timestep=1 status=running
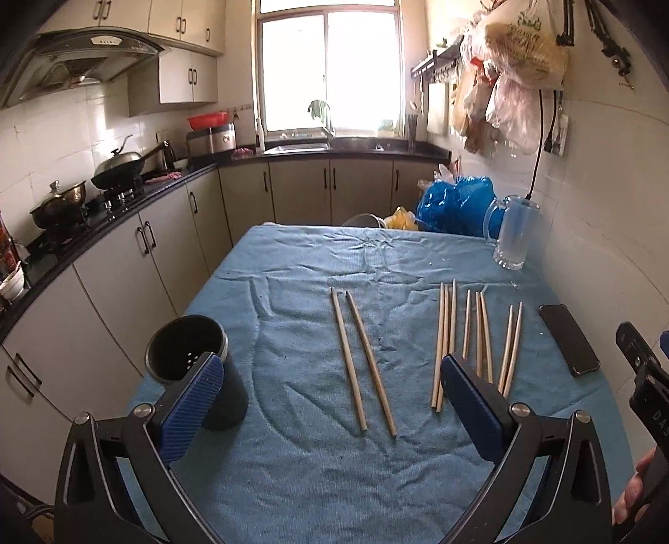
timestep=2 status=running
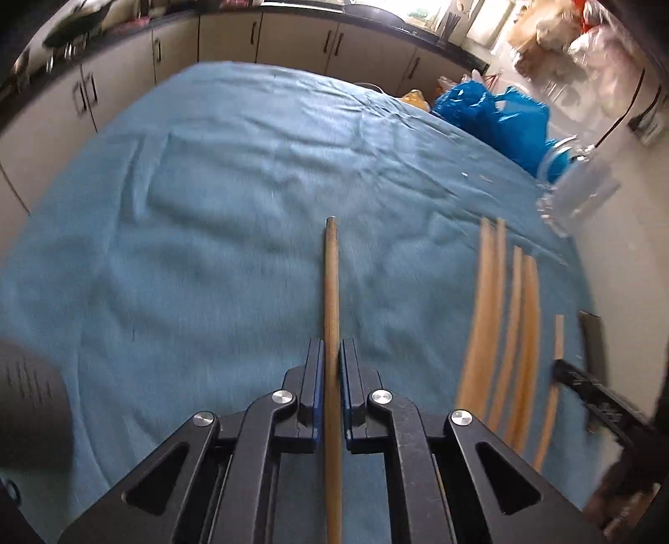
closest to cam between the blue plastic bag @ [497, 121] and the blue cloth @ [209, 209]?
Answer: blue cloth
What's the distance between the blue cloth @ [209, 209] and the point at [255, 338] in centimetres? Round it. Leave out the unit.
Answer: 9
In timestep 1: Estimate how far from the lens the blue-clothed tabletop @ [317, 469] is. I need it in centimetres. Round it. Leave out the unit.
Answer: 19
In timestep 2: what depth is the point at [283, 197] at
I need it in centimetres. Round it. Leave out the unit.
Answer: 17
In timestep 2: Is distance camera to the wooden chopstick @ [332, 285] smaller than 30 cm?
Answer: Yes
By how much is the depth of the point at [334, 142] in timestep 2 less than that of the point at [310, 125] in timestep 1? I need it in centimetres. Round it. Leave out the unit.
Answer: 155
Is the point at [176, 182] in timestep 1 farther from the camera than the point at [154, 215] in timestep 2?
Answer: Yes
